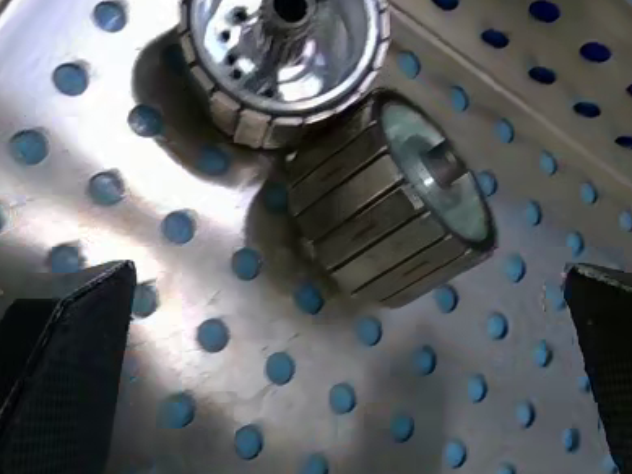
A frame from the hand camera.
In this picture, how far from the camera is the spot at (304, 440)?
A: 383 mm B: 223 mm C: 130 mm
C
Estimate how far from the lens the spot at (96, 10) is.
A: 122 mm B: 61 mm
A
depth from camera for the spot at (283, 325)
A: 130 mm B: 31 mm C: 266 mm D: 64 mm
A
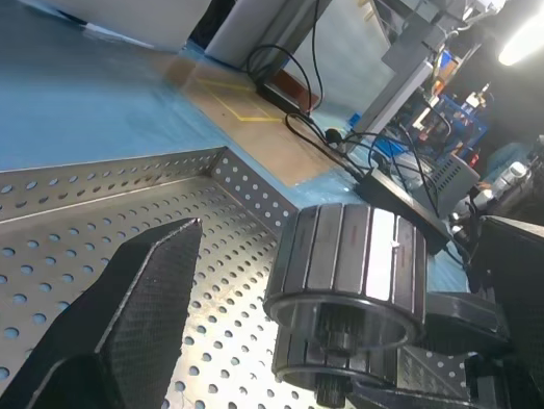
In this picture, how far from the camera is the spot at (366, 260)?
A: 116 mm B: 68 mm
A
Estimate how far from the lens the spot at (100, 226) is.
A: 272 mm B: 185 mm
A
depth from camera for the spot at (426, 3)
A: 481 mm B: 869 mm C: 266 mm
B
